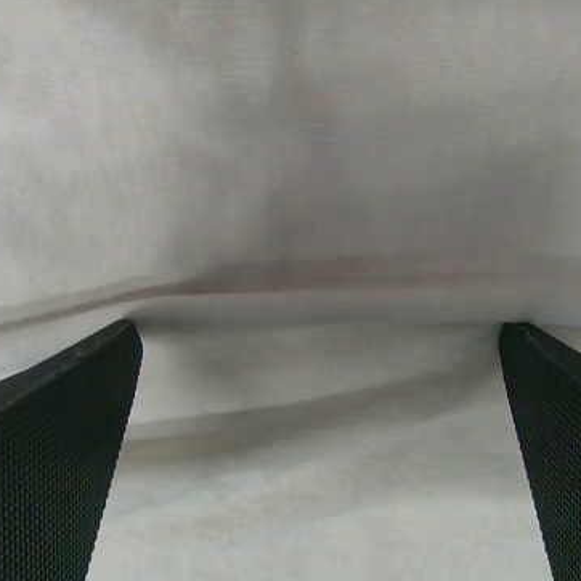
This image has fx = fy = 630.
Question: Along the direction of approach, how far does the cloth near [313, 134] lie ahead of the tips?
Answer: Something like 2.9 cm.

